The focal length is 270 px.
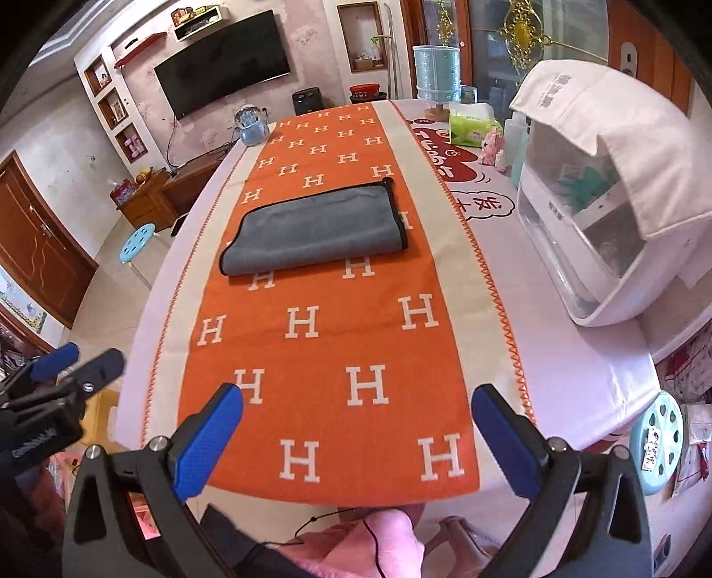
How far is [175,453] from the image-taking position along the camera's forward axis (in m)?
0.062

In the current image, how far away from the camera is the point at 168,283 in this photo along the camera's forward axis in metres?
0.453

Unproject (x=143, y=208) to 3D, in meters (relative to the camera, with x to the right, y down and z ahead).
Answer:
(-1.990, -0.900, 1.833)

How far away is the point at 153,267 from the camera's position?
69.86 inches

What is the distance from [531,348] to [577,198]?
223 mm

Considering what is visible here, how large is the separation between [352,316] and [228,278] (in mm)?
233

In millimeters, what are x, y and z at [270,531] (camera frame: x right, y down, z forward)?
(-193, 503, 427)

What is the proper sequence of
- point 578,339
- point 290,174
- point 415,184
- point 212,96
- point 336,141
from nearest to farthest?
point 578,339, point 415,184, point 290,174, point 336,141, point 212,96

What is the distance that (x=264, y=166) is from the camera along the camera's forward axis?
25.33 inches

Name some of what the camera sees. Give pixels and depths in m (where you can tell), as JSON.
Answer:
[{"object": "green tissue pack", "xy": [472, 127], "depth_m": 0.508}, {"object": "white appliance", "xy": [592, 214]}, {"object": "blue cylinder", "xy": [436, 74]}, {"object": "blue globe", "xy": [252, 127], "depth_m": 0.723}]

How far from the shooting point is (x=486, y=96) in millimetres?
655

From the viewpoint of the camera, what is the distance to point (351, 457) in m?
0.251

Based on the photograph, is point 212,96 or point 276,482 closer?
point 276,482

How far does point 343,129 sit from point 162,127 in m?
2.302

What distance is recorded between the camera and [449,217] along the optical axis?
41.4cm

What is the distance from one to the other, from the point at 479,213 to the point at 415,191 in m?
0.126

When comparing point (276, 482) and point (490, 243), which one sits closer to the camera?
point (276, 482)

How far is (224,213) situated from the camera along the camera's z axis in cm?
54.4
